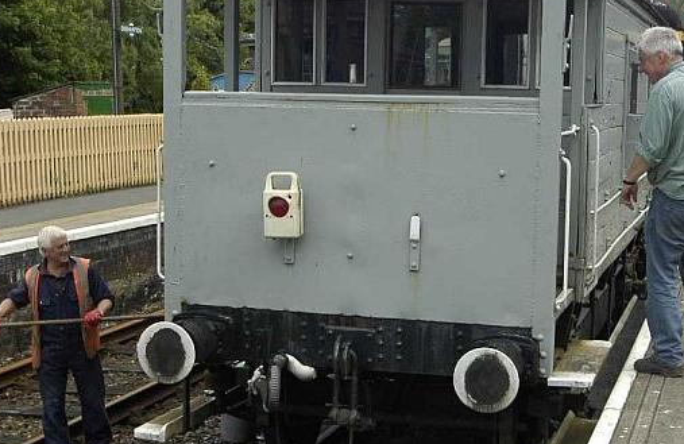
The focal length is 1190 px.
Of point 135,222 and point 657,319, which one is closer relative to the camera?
point 657,319

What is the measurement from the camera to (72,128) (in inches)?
861

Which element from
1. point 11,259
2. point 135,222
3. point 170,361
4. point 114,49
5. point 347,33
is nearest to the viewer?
point 170,361

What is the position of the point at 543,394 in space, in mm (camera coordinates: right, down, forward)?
(1142, 981, 6765)

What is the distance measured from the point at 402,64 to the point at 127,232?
799cm

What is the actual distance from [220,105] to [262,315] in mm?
1231

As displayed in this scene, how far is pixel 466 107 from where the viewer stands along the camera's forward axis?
6.43 m

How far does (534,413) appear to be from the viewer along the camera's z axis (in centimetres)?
677

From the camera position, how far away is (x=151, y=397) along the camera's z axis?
33.4 feet

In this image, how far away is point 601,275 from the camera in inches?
329

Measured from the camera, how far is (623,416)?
6527 mm

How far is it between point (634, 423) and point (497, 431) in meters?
0.87

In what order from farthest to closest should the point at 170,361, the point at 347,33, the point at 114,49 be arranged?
the point at 114,49
the point at 347,33
the point at 170,361

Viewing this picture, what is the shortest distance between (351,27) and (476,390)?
2786mm

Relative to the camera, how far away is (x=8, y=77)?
48.6m

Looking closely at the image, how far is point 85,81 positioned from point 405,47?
4442cm

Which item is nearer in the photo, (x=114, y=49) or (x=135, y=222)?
(x=135, y=222)

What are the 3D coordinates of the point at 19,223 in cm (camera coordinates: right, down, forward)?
(-456, 2, 1698)

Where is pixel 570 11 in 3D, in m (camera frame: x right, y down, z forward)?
(1.42, -1.31, 7.36)

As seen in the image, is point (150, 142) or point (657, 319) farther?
point (150, 142)

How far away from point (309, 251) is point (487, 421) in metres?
1.43

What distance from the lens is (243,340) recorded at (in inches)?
275

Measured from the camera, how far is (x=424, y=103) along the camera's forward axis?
6502 mm
